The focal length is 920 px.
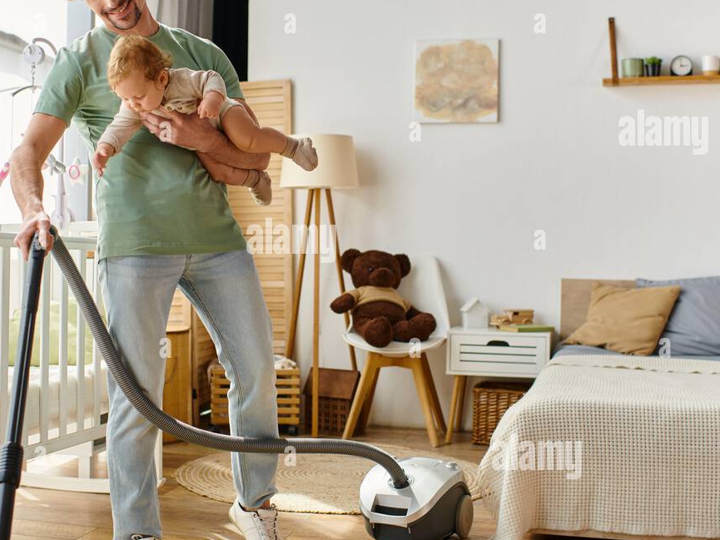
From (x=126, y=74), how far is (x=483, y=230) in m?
2.58

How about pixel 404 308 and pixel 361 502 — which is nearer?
pixel 361 502

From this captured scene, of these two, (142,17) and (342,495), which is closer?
(142,17)

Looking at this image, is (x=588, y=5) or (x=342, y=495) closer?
(x=342, y=495)

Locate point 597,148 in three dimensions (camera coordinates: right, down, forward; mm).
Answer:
(995, -511, 3976)

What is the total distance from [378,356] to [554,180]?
109 centimetres

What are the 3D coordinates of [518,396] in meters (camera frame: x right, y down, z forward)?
(0.62, 0.50, 3.67)

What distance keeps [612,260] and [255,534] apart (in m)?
2.34

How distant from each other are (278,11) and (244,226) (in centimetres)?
102

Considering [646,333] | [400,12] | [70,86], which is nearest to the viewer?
[70,86]

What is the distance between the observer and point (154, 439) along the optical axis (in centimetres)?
195

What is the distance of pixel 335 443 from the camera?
1.95m

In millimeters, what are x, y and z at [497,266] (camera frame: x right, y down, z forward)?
(594, -14, 4068)

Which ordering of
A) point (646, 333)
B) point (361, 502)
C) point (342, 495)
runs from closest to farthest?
point (361, 502) < point (342, 495) < point (646, 333)

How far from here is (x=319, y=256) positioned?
4.15 metres

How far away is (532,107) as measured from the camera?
13.2ft

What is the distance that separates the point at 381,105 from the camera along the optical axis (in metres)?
4.19

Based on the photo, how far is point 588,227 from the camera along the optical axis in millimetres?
3976

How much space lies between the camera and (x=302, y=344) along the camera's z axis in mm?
4235

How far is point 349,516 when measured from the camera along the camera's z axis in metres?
2.60

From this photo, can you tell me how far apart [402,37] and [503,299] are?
1.25 meters

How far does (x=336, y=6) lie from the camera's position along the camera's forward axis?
4.25 m

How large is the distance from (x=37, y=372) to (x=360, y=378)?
5.90 feet
